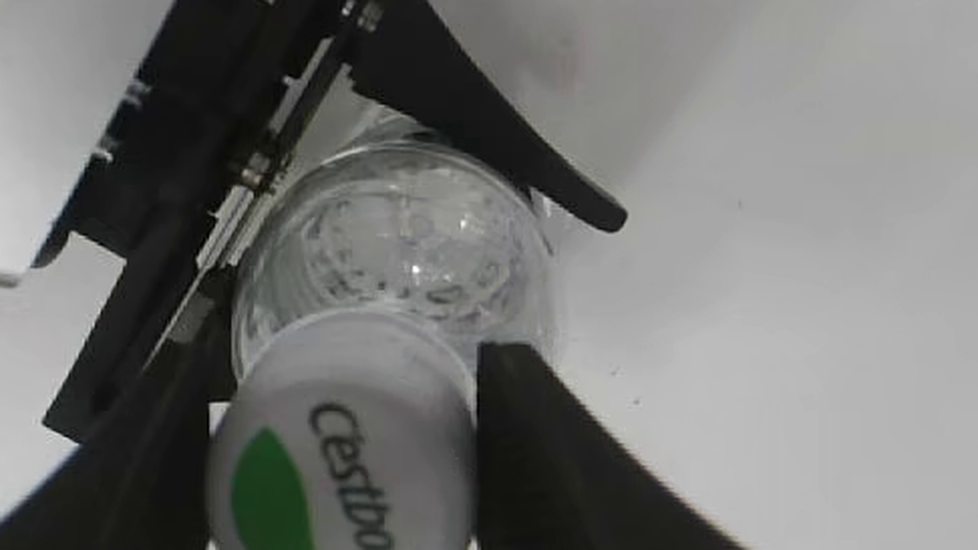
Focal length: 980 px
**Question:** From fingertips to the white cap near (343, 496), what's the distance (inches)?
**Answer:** 1.8 in

